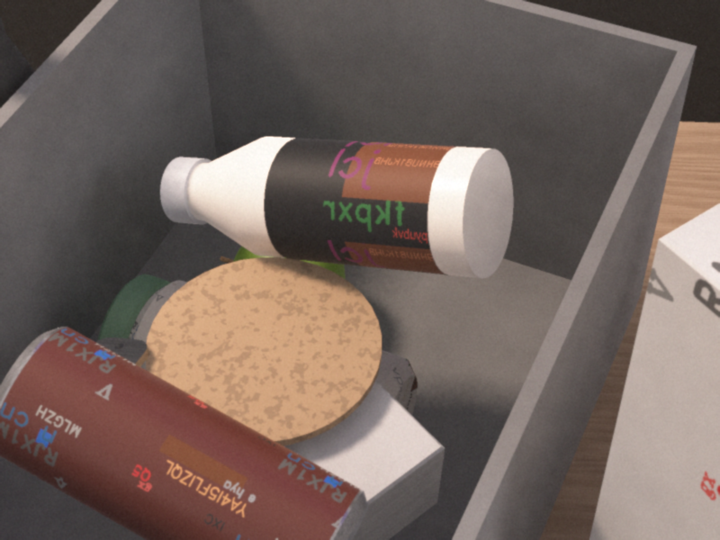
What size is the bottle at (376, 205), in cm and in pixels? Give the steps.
Physical size: about 15.9 cm
Endpoints: (160, 193), (512, 214)
Size in pixels = sqrt((512 - 160)^2 + (214 - 193)^2) = 353 px
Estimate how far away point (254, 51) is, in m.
0.721
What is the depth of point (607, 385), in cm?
69.7
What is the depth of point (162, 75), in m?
0.700
